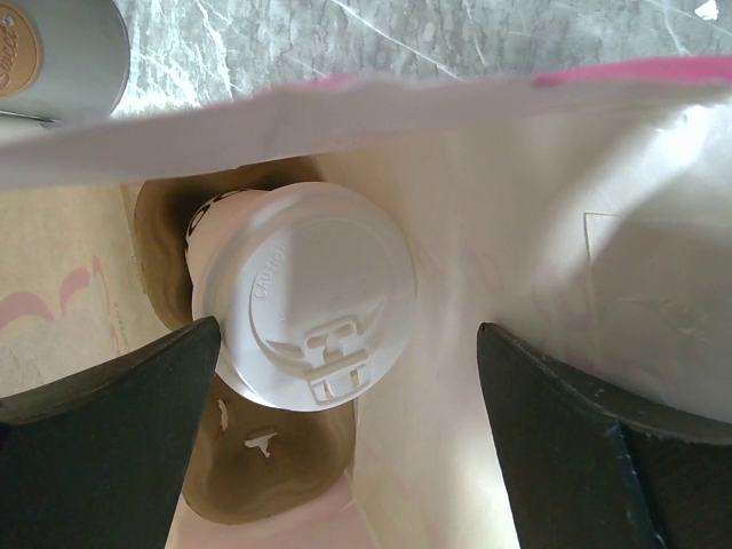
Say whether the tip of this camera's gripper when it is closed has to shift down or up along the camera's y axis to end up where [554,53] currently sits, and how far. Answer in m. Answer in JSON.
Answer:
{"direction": "up", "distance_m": 0.136}

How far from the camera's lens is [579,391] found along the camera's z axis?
0.286ft

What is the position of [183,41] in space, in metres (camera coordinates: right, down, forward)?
(-0.131, -0.170, 0.320)

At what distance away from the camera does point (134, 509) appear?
9.6 centimetres

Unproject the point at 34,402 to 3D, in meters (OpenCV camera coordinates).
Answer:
(-0.058, 0.022, 0.078)

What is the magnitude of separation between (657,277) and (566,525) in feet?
0.17

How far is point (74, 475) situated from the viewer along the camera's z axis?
7.7 centimetres

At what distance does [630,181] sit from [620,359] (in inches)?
1.55

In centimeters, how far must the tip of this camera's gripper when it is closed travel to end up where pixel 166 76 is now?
28.5

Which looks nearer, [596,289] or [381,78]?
[596,289]

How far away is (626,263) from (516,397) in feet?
0.13

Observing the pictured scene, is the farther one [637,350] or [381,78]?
[381,78]

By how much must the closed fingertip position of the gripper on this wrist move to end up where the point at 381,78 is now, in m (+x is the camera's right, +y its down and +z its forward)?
(0.016, -0.139, 0.122)

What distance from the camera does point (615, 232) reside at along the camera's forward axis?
0.329 ft

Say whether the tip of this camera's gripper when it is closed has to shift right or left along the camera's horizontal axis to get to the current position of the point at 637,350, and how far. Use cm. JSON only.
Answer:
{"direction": "right", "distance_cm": 6.5}

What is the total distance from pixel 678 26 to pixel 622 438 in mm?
235

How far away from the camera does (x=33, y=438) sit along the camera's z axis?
0.07 metres

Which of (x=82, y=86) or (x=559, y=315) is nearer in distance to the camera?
(x=559, y=315)

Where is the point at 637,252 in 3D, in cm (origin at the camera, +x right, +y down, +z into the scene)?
(5.9, -0.5, 9.6)

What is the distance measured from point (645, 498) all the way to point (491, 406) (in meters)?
0.07

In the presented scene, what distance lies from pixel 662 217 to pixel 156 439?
0.12 meters

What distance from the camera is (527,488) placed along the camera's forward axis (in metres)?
0.10

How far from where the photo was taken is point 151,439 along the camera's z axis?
0.10m

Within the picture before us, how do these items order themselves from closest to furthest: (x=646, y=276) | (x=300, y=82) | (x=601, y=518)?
(x=601, y=518), (x=646, y=276), (x=300, y=82)

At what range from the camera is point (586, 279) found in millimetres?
108

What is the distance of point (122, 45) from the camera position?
0.33 metres

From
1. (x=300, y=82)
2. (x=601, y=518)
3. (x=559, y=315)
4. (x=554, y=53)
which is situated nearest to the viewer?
(x=601, y=518)
